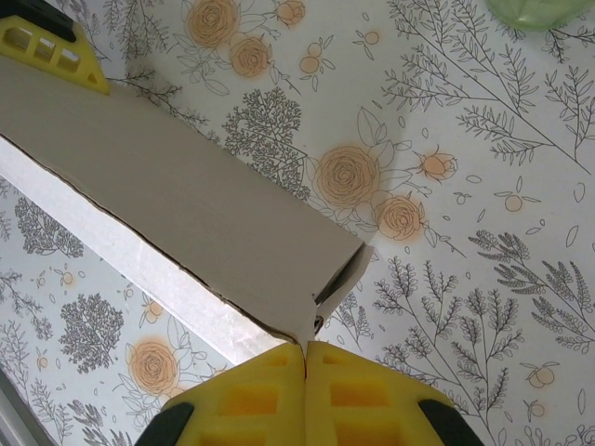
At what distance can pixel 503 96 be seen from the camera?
21.0 cm

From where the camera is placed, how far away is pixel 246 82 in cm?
24.7

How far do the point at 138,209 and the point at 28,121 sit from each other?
0.053 metres

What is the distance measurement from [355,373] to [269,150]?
19.1 cm

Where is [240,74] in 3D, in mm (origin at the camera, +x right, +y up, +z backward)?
(-41, 102, -248)

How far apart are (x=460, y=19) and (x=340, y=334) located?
0.677 feet

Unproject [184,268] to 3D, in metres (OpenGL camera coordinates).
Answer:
(-0.032, -0.013, -0.100)

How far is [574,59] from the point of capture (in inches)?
7.92

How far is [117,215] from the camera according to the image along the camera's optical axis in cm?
10.5

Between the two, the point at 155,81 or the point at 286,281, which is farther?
the point at 155,81

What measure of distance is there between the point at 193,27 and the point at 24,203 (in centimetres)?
19.7

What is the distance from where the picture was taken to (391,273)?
0.224 m

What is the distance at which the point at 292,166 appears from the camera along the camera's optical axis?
9.43 inches

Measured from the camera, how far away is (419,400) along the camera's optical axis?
0.063 metres

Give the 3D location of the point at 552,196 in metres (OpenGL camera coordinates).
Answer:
(0.143, 0.015, -0.203)

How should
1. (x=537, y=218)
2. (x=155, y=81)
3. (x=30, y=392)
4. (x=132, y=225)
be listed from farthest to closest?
(x=30, y=392) > (x=155, y=81) > (x=537, y=218) > (x=132, y=225)

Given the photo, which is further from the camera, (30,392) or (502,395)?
(30,392)

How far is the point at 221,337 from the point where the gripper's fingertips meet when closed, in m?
0.026

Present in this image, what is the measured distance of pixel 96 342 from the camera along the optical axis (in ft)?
0.904

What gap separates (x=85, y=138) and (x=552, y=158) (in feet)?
0.769

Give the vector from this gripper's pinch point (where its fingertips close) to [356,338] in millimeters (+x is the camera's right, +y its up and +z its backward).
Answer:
(34, -38, -136)

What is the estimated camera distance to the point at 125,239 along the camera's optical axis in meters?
0.105

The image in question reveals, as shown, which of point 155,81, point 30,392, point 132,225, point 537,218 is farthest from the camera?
point 30,392

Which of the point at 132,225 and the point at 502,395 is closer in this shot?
the point at 132,225

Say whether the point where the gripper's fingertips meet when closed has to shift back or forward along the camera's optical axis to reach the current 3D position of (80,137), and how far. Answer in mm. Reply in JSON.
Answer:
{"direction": "forward", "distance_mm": 41}

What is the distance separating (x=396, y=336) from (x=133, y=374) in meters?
0.194

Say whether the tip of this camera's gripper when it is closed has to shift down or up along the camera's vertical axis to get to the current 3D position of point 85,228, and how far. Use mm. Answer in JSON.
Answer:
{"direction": "up", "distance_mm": 34}
